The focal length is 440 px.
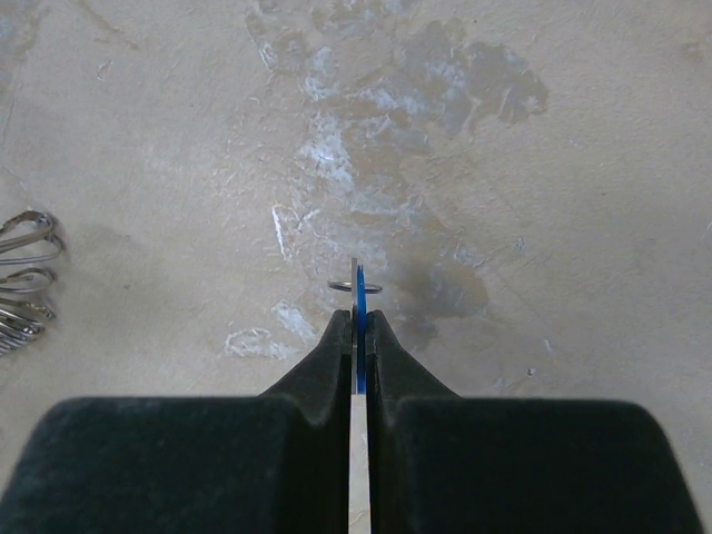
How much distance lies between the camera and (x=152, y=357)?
19.9cm

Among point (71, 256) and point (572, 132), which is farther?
point (71, 256)

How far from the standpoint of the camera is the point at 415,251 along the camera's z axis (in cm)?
18.3

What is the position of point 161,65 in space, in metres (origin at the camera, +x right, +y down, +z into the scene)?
(-0.086, -0.088, 0.184)

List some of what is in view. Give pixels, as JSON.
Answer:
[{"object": "blue key", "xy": [361, 295]}]

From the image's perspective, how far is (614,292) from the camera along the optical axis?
0.178 meters

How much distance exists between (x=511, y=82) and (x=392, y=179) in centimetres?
6.1

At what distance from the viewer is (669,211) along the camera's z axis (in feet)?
0.567

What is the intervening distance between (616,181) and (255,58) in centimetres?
15.6

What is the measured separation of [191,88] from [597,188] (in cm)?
17.3

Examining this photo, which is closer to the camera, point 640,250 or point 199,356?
point 640,250

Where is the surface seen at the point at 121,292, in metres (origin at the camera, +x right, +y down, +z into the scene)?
(-0.109, 0.009, 0.196)

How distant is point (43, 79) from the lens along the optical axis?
18.9cm

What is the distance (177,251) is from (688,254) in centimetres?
21.4

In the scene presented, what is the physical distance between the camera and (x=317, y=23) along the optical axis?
177 millimetres

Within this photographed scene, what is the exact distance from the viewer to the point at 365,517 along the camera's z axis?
0.198 m

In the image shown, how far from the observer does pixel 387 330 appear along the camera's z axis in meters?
0.121
